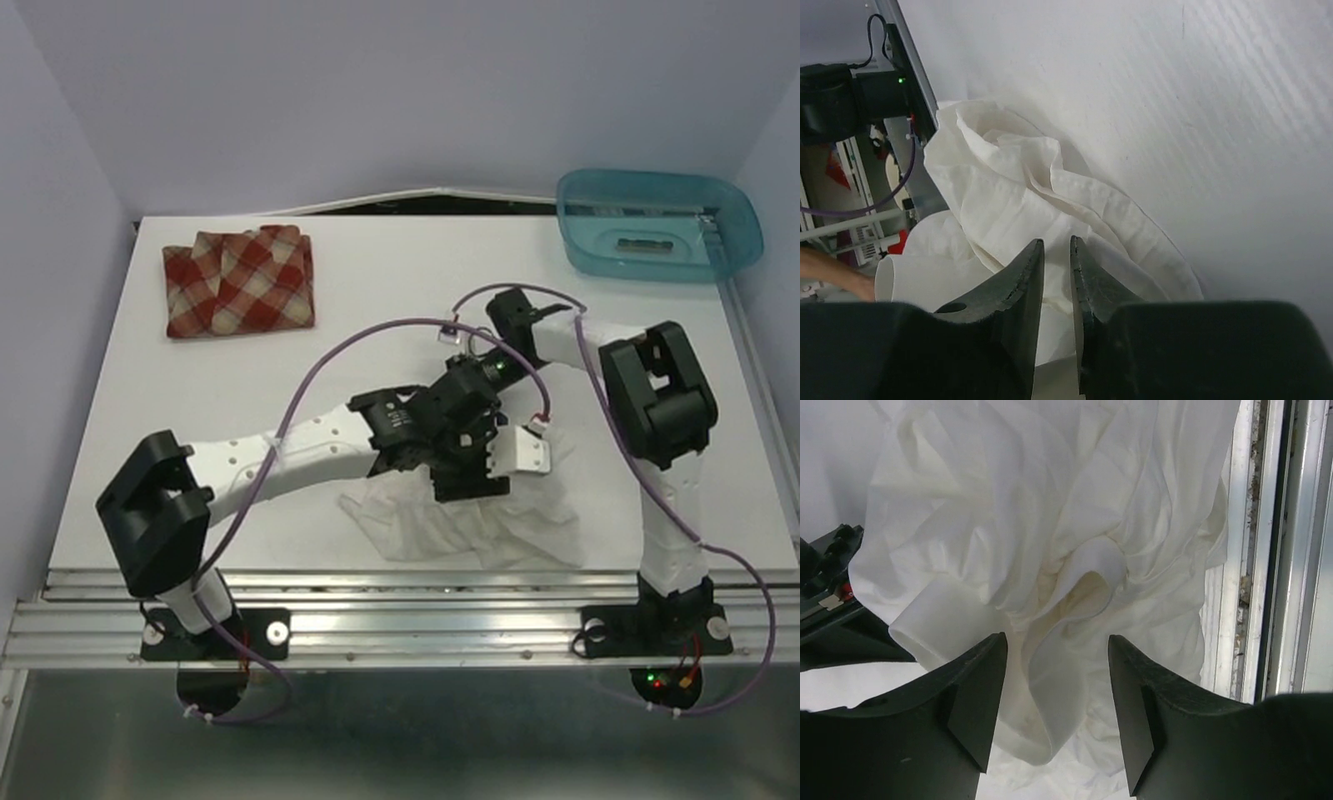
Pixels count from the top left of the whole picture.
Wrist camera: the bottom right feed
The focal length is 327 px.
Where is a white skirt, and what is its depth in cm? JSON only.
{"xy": [1049, 524], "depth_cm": 14.5}
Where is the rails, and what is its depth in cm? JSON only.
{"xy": [1283, 551], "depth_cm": 22.6}
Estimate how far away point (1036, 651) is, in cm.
14.8
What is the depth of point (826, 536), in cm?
19.2
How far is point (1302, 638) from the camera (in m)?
0.235
